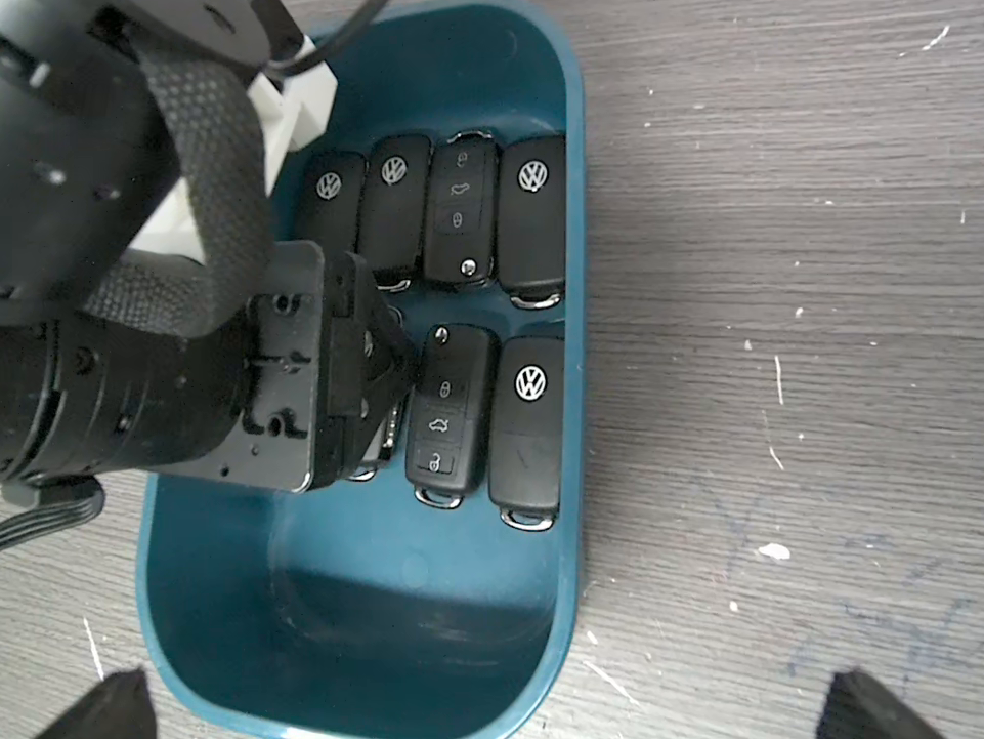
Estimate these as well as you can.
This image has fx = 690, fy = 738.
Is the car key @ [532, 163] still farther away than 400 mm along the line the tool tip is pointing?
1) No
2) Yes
1) No
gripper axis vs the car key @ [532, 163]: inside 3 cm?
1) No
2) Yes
2) Yes
